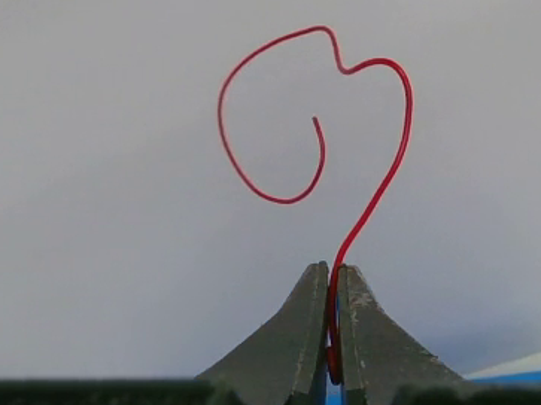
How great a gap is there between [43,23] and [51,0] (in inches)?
0.64

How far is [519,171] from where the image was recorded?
17.56 inches

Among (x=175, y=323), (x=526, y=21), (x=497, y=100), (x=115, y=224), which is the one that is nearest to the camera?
(x=526, y=21)

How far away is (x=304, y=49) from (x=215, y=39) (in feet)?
0.189

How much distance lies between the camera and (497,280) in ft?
1.744

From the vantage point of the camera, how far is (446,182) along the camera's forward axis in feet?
1.488

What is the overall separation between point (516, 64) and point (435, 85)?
0.185 ft

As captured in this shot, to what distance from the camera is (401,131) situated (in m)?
0.423

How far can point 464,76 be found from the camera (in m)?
0.392

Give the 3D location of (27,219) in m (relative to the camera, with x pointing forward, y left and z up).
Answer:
(0.482, 0.189, -0.014)

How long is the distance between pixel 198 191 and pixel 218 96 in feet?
0.282

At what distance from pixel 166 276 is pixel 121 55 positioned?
0.209 m

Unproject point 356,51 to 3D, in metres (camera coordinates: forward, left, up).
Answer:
(0.383, -0.057, 0.100)

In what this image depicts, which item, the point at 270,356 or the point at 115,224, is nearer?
the point at 270,356

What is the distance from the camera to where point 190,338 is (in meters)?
0.587

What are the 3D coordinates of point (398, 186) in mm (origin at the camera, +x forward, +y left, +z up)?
(458, -102, 12)

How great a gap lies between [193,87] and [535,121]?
249mm

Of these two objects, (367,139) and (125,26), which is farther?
(367,139)

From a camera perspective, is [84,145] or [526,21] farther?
[84,145]

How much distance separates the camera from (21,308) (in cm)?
55.4

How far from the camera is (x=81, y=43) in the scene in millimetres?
385

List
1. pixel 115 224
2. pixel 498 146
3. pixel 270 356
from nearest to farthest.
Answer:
pixel 270 356 < pixel 498 146 < pixel 115 224

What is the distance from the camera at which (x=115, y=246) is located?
50.1 centimetres
